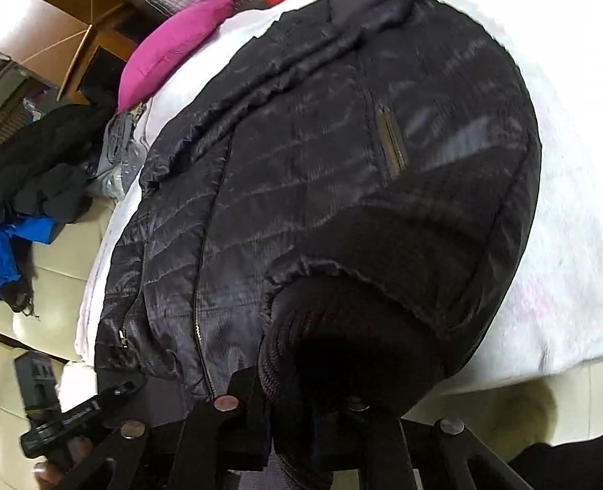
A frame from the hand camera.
Estimate depth: point (508,344).
Answer:
About 13.3 centimeters.
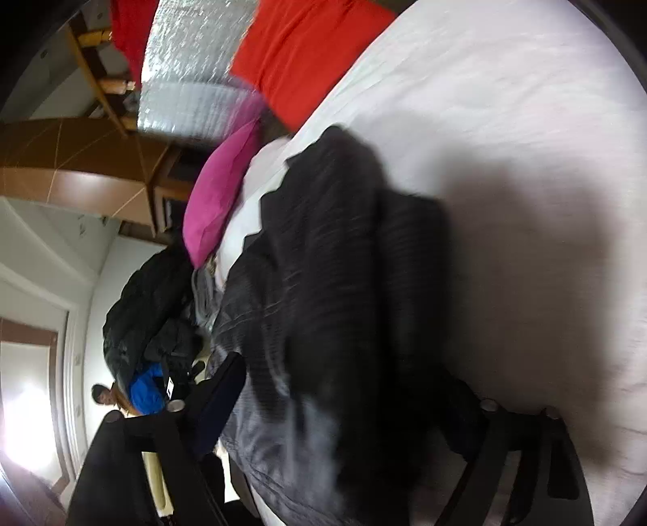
Estimate depth: point (184,130).
Answer:
About 73.4 centimeters.
